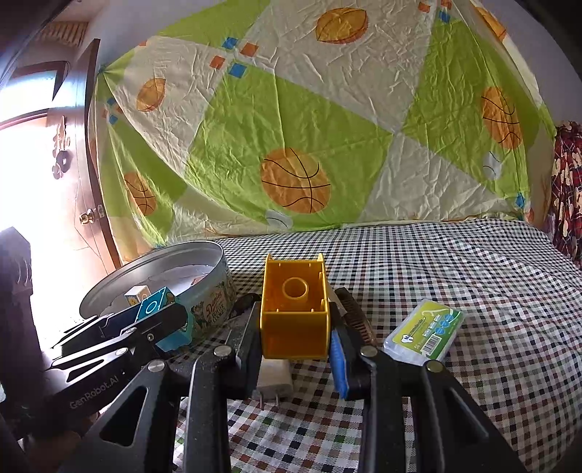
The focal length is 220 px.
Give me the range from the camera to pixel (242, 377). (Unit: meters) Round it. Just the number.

0.07

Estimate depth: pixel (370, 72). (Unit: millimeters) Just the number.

339

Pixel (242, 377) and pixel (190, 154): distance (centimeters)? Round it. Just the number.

58

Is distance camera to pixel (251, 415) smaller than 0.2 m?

yes

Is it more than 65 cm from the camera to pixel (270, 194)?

no

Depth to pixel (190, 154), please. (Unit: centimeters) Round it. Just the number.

50

